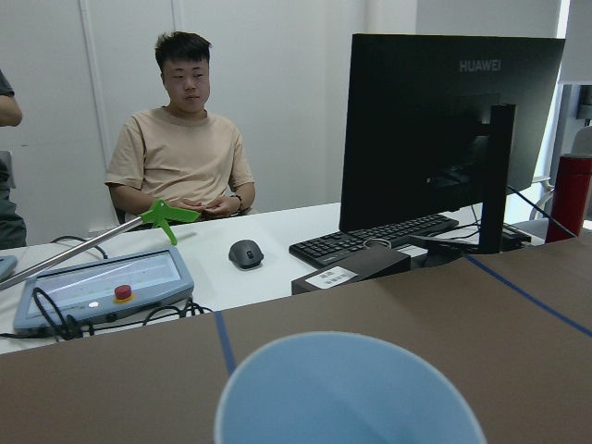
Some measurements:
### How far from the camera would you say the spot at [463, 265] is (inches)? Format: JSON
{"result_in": 26.1}

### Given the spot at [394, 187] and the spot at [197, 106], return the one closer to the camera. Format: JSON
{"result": "spot at [394, 187]"}

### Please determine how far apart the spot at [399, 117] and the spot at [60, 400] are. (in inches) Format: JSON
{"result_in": 23.5}

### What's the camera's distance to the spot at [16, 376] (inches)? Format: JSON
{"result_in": 18.2}

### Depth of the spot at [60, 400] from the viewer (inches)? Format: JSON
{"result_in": 16.8}

